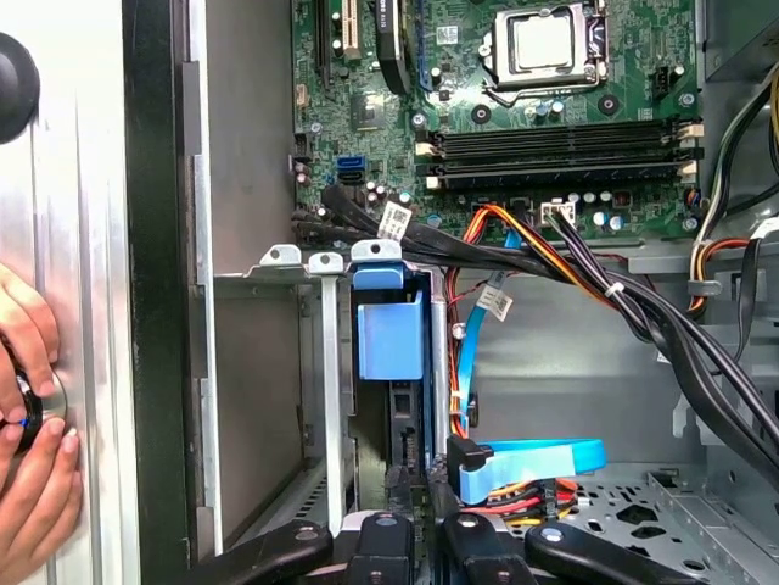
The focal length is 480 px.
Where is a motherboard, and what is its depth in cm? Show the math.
Position in the image: (444, 109)
Edges: (295, 122), (700, 122)
Size in pixels = 700 - 295 = 405 px
Real size: about 24.1 cm
Depth = focal length * real size / size in pixels = 480 * 24.1 / 405 = 28.6 cm
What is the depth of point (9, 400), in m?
0.325
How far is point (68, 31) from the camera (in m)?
0.356
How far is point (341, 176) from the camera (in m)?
0.305
